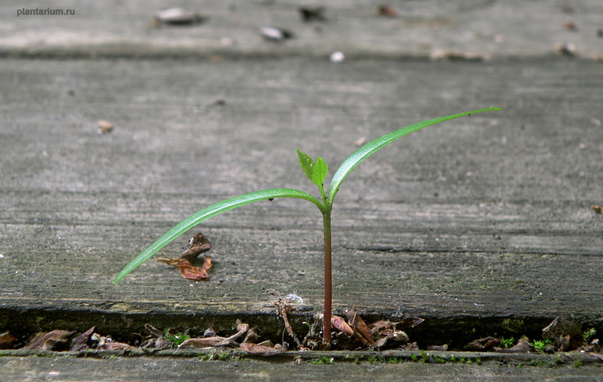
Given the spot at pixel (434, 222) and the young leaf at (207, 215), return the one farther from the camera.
It's the spot at pixel (434, 222).
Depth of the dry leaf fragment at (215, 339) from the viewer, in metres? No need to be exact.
0.16 m or so.
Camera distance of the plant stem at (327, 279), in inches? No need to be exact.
6 in from the camera.
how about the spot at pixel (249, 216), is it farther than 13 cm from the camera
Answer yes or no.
yes
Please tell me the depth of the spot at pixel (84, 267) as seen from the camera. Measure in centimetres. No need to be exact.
The camera is 18 cm from the spot at pixel (84, 267).
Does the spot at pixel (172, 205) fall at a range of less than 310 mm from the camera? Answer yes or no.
yes
